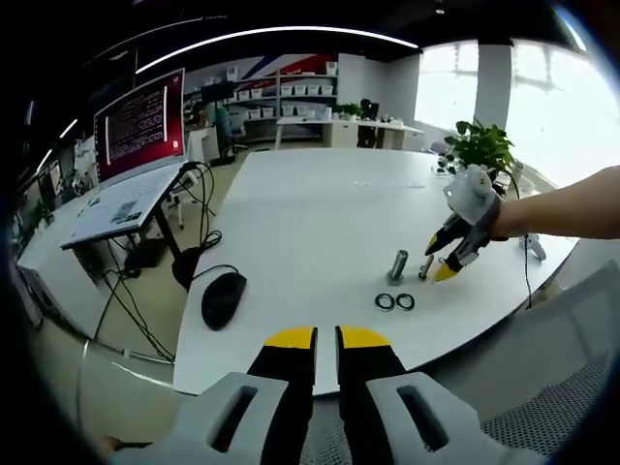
the stud located at [397, 265] distance to camera	0.335 metres
camera range to the black mouse located at [224, 298]	0.287 metres
nearest to cam (the green plant located at [478, 147]|the table located at [292, 222])	the table
estimated depth of the point at [310, 170]	0.830 metres
camera-to-point at [459, 102] distance	2.155 metres
the point at [284, 236] depth estimate	0.466 metres
which nearer the point at [437, 228] or the point at [306, 270]	the point at [306, 270]
